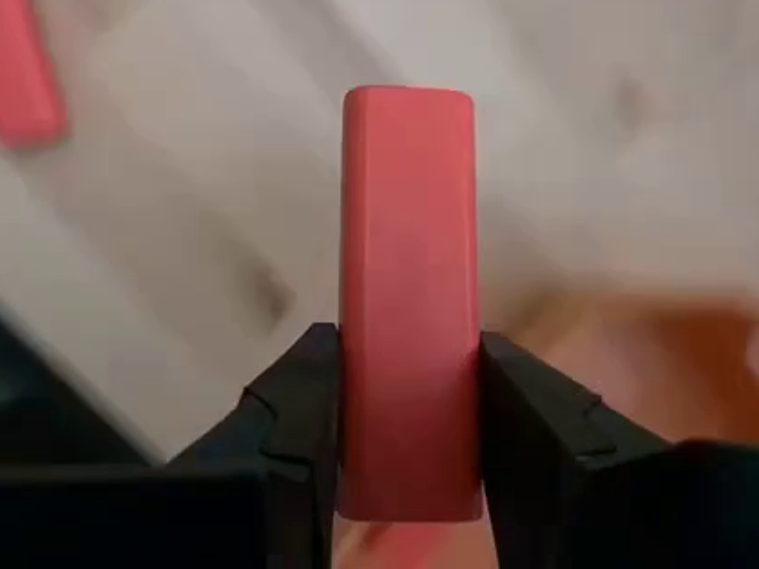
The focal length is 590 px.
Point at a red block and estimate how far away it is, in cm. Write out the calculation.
Pixel: (410, 475)
Edges: (409, 89), (409, 520)
Size in pixels = 520 - 89 = 431 px
Real size ≈ 7.2 cm
Depth = focal length · real size / size in pixels = 590 · 7.2 / 431 = 9.9 cm
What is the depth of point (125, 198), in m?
0.24
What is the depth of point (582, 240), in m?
0.26
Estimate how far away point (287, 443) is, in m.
0.06
